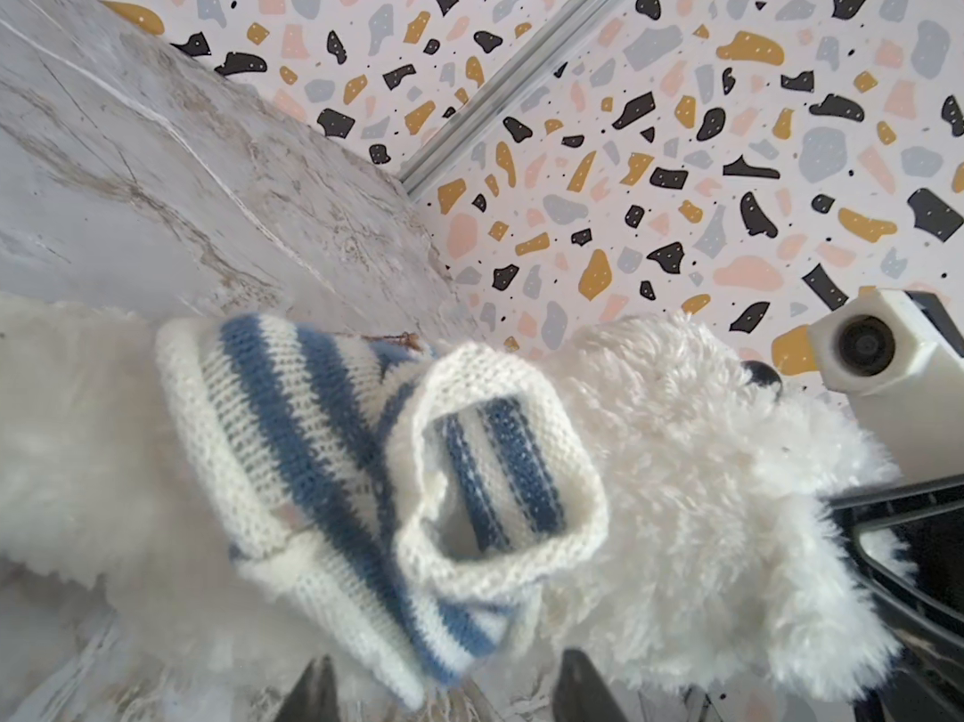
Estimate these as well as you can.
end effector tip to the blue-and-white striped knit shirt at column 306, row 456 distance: 5.1 cm.
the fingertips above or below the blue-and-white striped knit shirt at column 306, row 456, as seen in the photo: Below.
